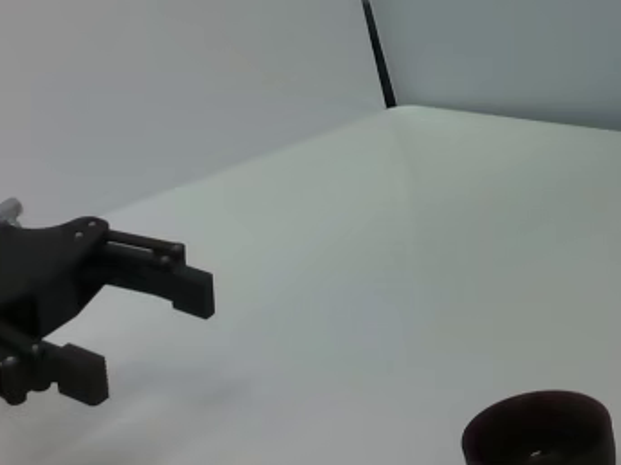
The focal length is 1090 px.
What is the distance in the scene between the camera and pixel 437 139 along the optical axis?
0.867 meters

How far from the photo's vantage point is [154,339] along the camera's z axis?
2.020ft

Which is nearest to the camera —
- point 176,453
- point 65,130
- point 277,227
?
point 176,453

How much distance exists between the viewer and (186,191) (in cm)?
90.8

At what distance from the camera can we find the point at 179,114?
3.008ft

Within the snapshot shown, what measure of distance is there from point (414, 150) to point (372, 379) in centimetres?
38.4

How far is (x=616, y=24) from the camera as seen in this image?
73.7cm

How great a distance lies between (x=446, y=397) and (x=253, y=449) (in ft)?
0.275

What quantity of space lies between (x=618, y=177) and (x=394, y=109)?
0.364m

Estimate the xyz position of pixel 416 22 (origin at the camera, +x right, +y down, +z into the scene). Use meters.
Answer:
(0.092, -0.184, 0.943)

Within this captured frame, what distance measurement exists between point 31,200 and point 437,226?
359 mm

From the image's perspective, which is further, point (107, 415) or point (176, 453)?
point (107, 415)

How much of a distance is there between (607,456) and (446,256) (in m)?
0.270

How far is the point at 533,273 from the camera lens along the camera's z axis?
56.7 centimetres

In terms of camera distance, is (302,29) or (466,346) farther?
(302,29)

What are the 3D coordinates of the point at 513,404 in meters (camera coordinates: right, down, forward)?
(0.072, 0.062, 0.391)

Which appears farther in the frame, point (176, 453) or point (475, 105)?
point (475, 105)

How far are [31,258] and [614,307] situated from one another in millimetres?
260

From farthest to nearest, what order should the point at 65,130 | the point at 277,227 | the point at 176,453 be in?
the point at 65,130 > the point at 277,227 > the point at 176,453

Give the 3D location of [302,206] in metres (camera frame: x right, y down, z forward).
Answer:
(-0.006, -0.019, 0.787)

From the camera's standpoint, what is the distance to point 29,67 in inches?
33.59

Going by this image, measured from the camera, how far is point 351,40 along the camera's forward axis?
0.983 m

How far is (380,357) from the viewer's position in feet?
1.704
